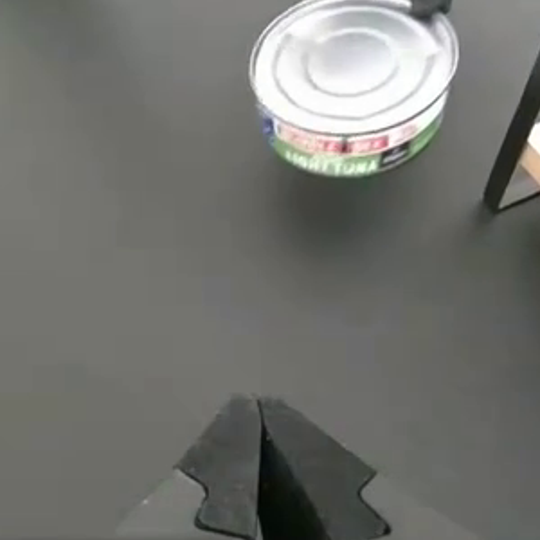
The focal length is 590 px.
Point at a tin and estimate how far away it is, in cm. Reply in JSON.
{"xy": [351, 62], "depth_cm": 25.2}
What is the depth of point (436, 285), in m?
0.270
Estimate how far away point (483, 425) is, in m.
0.237
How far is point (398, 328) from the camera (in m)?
0.262
